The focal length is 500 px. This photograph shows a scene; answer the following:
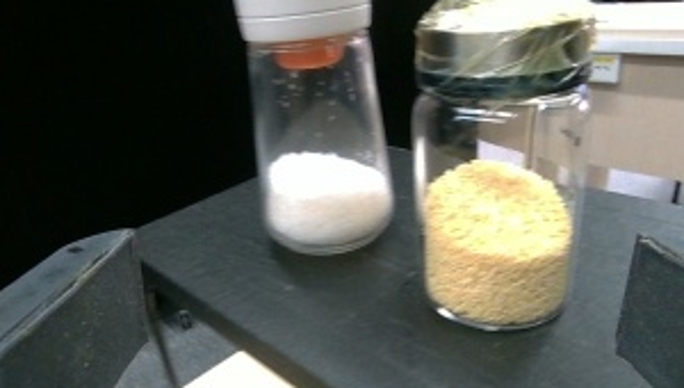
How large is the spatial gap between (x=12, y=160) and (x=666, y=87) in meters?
1.646

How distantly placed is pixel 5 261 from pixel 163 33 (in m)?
0.632

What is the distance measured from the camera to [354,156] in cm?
22.5

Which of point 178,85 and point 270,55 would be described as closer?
point 270,55

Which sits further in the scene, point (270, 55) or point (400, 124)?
point (400, 124)

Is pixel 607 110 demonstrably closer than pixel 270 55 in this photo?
No

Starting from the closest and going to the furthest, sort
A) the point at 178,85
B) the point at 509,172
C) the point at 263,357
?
the point at 509,172
the point at 263,357
the point at 178,85

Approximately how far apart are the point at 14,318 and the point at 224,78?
1344 mm

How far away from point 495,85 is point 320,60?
0.273 ft

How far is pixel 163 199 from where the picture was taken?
129.4cm

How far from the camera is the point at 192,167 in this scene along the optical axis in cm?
133.5

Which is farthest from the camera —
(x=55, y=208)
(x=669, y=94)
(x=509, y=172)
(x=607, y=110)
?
(x=607, y=110)

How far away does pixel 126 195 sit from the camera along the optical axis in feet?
4.023

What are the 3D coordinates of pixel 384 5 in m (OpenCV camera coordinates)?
(0.106, -0.472, 1.261)

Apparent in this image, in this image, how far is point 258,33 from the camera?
0.203 meters

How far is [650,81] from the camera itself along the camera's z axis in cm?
141.0

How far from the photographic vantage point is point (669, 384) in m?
0.082

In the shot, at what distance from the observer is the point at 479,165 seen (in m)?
0.162

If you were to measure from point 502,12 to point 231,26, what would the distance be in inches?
50.09

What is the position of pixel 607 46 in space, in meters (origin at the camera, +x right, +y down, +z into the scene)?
(0.761, -0.421, 1.444)

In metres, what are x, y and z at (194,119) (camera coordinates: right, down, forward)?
(-0.387, -0.195, 1.303)

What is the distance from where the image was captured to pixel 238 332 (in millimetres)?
201

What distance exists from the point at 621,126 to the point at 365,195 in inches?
60.63
